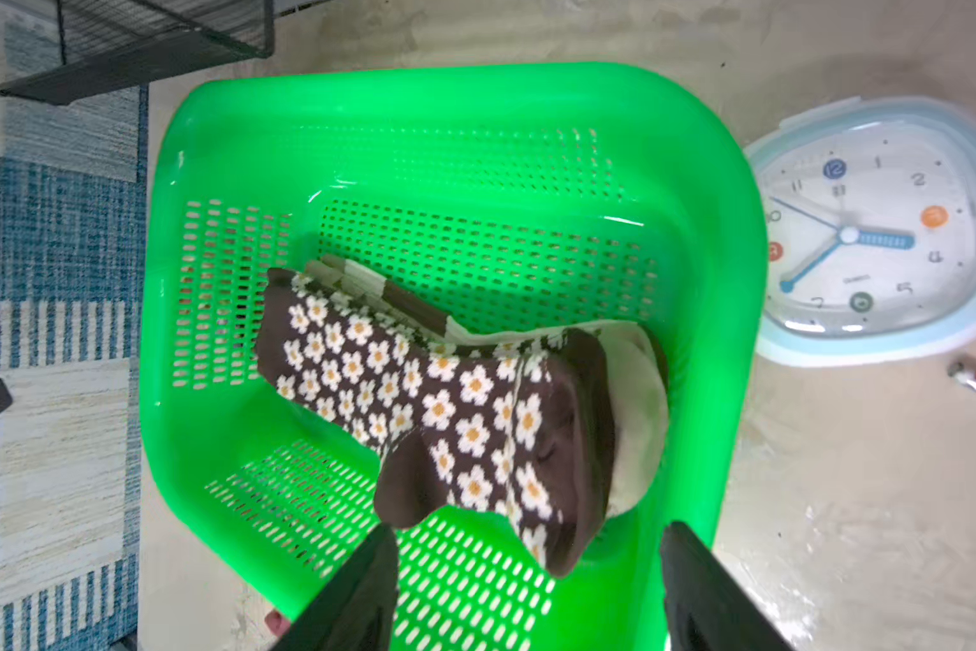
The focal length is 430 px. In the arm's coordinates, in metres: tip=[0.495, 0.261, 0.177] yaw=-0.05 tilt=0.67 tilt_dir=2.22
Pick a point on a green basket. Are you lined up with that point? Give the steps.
Green basket: at (736, 328)
Spot straight below the gripper: (636, 445)
Error right in the picture ≈ 0.039 m
Error up in the picture ≈ 0.047 m
Picture right, in the arm's axes = (cos(yaw), sin(yaw)) = (cos(-0.05), sin(-0.05)) = (0.999, -0.050)
Picture up, in the arm's axes = (-sin(yaw), cos(yaw)) = (0.050, 0.999)
Move = error right × picture right + error up × picture up = 0.039 × (0.999, -0.050) + 0.047 × (0.050, 0.999) = (0.041, 0.045) m
Goal = tip + move = (0.495, 0.261) + (0.041, 0.045) = (0.536, 0.306) m
Length of the move = √(0.041² + 0.045²) = 0.061 m
Lined up (within 0.02 m)? 0.061 ≥ 0.02, so no
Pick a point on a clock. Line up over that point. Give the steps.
Clock: at (878, 228)
Spot straight below the gripper: (636, 445)
Error right in the picture ≈ 0.088 m
Error up in the picture ≈ 0.083 m
Picture right, in the arm's axes = (cos(yaw), sin(yaw)) = (cos(-0.05), sin(-0.05)) = (0.999, -0.050)
Picture up, in the arm's axes = (-sin(yaw), cos(yaw)) = (0.050, 0.999)
Move = error right × picture right + error up × picture up = 0.088 × (0.999, -0.050) + 0.083 × (0.050, 0.999) = (0.092, 0.079) m
Goal = tip + move = (0.495, 0.261) + (0.092, 0.079) = (0.587, 0.340) m
Length of the move = √(0.092² + 0.079²) = 0.121 m
Lined up before the move (within 0.02 m)? 0.121 ≥ 0.02, so no
